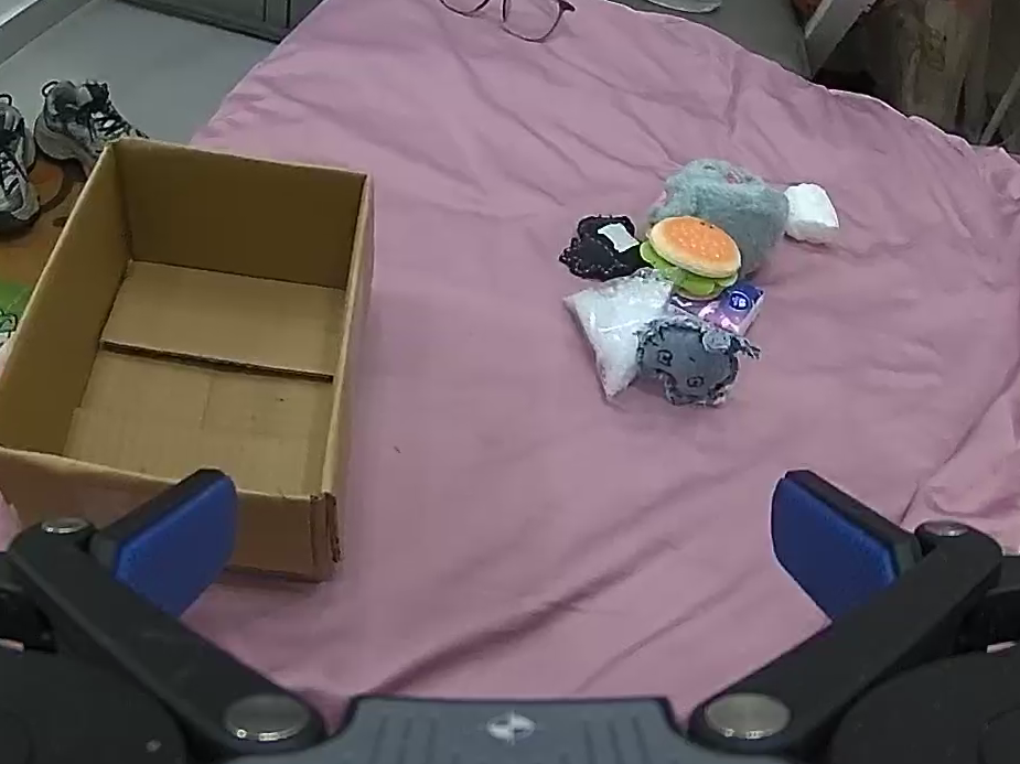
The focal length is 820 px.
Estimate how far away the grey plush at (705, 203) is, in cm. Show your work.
Physical span ≈ 8.8 cm
Opposite edges: (665, 184), (780, 239)
Span in pixels = √((780 − 665)² + (239 − 184)²) = 127 px
Distance = focal length × physical span / span in pixels = 820 × 8.8 / 127 = 56.8 cm
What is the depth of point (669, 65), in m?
0.752
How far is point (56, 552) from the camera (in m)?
0.082
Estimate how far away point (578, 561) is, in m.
0.396
